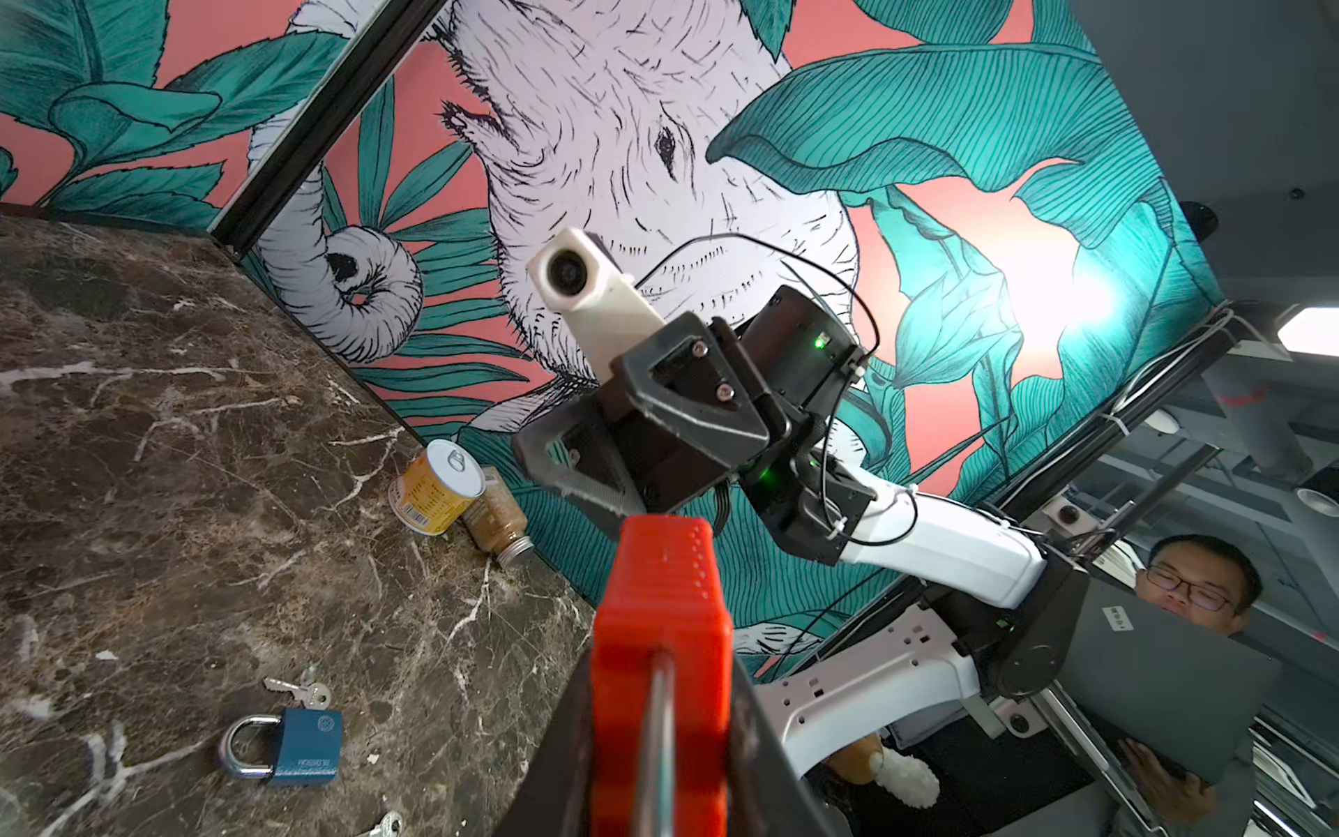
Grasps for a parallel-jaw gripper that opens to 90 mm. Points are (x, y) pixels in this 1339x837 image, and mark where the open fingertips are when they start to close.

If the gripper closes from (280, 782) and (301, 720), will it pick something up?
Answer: No

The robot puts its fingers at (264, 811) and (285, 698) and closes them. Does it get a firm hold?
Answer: Yes

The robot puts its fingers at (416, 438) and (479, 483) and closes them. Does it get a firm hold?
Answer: No

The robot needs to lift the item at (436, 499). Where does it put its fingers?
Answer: [[406, 458], [470, 516]]

